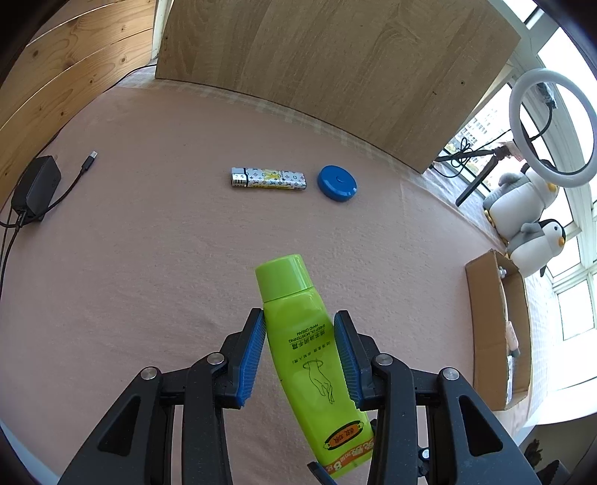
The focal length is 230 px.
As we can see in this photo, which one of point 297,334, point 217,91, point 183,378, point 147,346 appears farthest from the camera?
point 217,91

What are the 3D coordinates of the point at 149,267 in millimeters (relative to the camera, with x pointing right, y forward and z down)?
(-131, 170, 12)

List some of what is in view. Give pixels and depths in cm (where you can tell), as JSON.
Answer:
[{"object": "round blue disc", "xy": [336, 183], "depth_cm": 27.3}, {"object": "wooden board", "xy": [335, 67], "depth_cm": 27.5}, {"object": "green cap", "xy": [283, 278], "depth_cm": 12.1}, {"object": "green hand-cream tube", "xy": [309, 354], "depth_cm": 10.8}, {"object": "white ring light", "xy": [552, 126]}, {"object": "patterned lighter", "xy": [269, 179], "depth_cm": 24.1}]

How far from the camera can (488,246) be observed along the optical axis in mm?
423

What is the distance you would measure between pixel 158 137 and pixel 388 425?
33.5 cm

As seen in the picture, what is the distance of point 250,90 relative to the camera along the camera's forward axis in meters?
0.318

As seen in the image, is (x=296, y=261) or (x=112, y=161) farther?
(x=112, y=161)

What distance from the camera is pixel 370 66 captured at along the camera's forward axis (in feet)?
0.866

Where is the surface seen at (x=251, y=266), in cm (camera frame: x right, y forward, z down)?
(-4.3, 20.5, 1.2)

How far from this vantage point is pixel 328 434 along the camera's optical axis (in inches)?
3.60

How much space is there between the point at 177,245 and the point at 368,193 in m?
0.254

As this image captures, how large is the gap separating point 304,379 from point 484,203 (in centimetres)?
72.8

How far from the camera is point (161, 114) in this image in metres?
0.244

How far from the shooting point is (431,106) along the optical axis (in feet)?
0.961

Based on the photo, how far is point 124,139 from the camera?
0.207 metres

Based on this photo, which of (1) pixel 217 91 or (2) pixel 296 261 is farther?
(1) pixel 217 91

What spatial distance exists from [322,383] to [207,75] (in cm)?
45.8

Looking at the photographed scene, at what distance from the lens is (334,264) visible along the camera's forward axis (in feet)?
0.780
